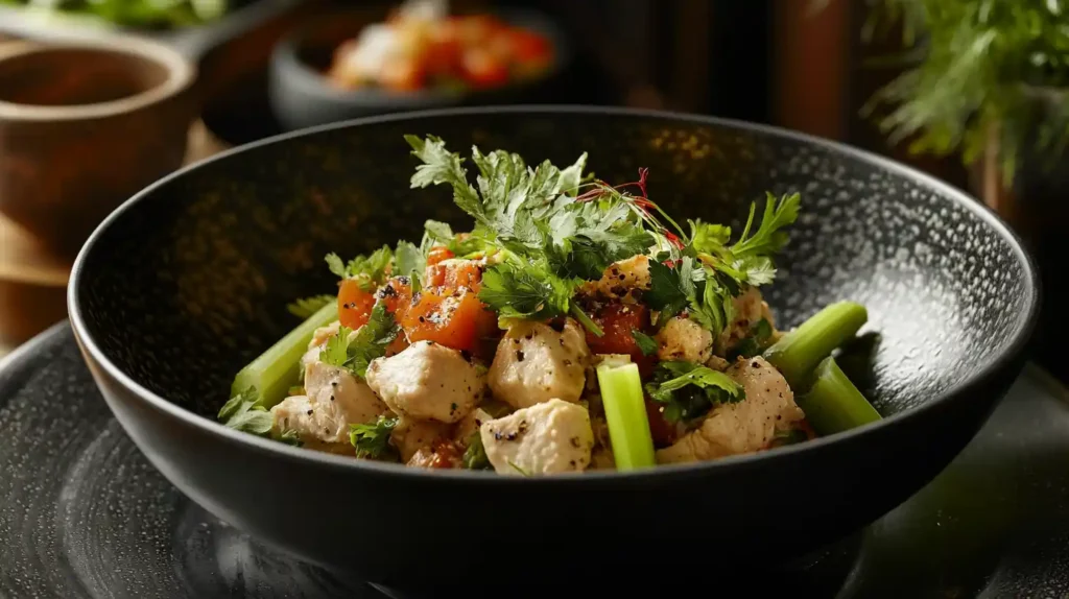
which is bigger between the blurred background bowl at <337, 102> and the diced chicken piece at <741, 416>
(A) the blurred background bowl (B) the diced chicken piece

(A) the blurred background bowl

